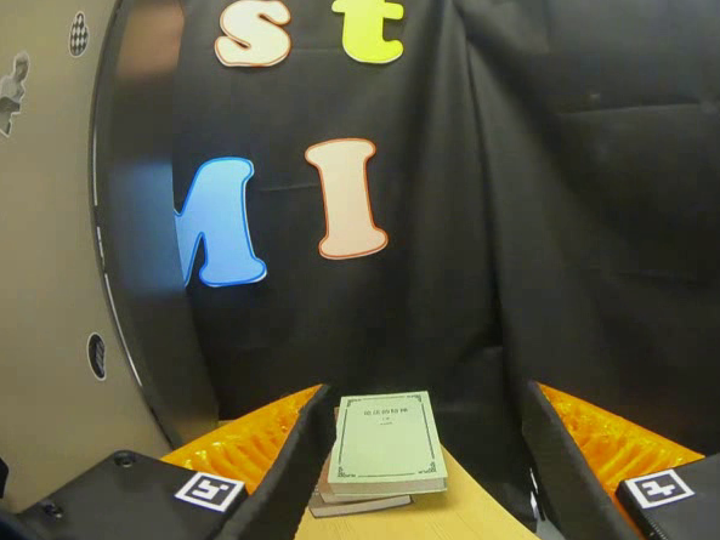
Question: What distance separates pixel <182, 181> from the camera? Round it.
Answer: Close to 73 cm.

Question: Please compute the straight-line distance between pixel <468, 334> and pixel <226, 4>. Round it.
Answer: Roughly 109 cm.

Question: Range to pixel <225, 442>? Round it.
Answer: Close to 11 cm.

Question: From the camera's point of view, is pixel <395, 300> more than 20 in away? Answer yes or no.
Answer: Yes

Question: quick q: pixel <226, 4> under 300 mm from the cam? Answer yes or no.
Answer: No

